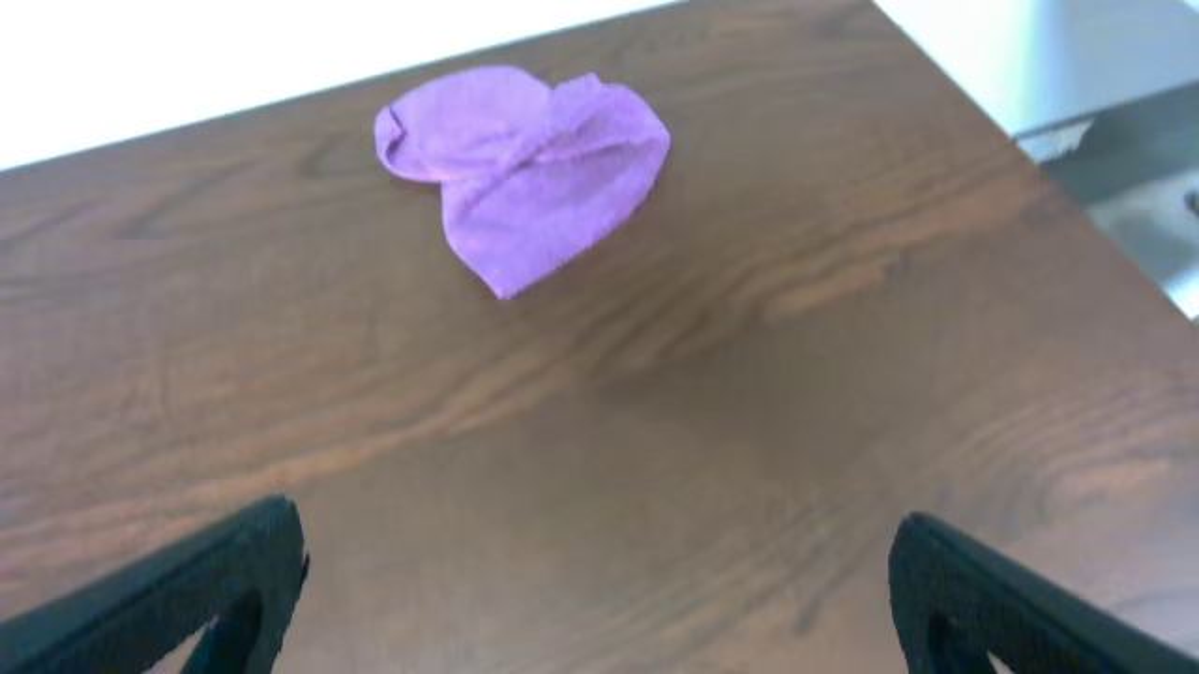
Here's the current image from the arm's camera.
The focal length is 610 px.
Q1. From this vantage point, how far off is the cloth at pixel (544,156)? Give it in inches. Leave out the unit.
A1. 18.5

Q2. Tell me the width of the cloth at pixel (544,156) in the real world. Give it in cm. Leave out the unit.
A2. 16.8

